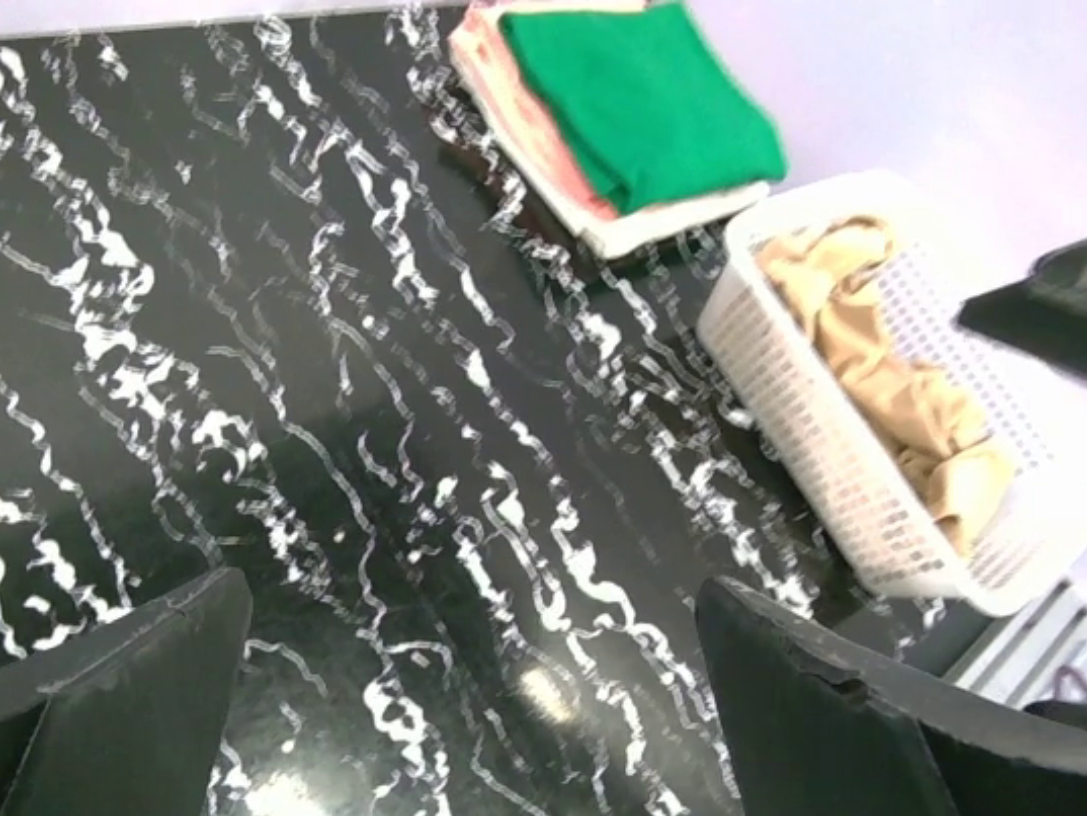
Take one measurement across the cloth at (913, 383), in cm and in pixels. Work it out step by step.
Real span ≈ 27.5 cm
Opposite edges: (814, 233), (997, 508)
Span in the image = √((997 − 814)² + (508 − 233)²) = 330 px
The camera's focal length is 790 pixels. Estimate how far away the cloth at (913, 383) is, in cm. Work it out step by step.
Distance from the camera = focal length × real span / span in the image = 790 × 27.5 / 330 = 65.8 cm
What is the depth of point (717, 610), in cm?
14.1
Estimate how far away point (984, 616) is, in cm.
69.5
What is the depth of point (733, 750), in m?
0.13
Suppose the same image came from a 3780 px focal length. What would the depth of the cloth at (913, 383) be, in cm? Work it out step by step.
Distance from the camera = focal length × real span / span in the image = 3780 × 27.5 / 330 = 315.0 cm
